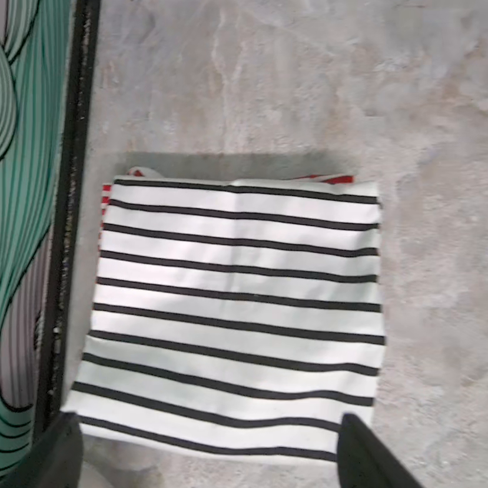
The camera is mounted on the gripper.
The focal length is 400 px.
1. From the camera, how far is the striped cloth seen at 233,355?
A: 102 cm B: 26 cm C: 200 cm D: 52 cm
B
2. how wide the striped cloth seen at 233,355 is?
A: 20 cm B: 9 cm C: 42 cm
A
